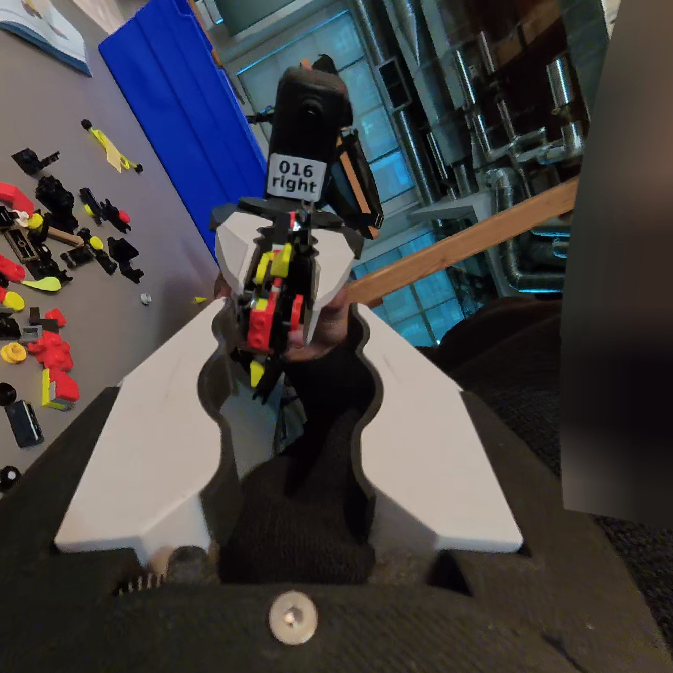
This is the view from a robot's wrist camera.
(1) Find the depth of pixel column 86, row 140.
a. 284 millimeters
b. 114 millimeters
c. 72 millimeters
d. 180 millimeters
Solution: a. 284 millimeters
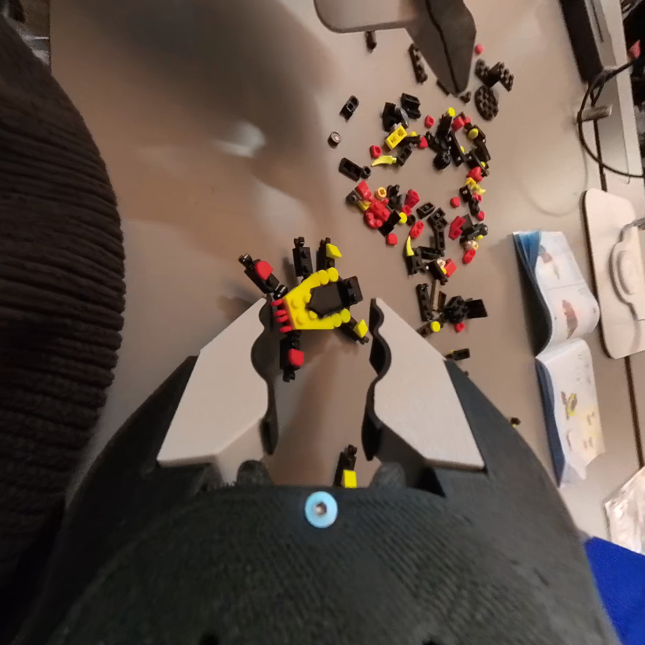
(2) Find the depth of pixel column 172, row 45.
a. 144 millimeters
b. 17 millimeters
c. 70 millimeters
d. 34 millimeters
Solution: a. 144 millimeters
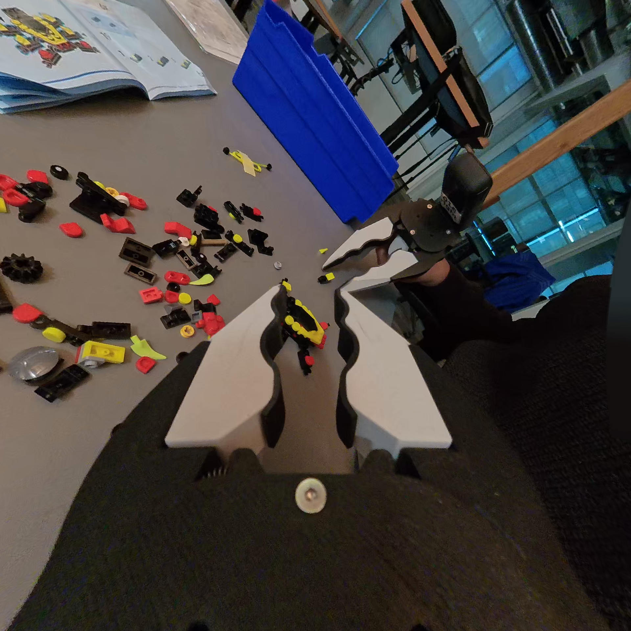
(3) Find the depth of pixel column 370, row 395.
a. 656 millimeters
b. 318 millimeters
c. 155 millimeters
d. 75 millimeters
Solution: d. 75 millimeters
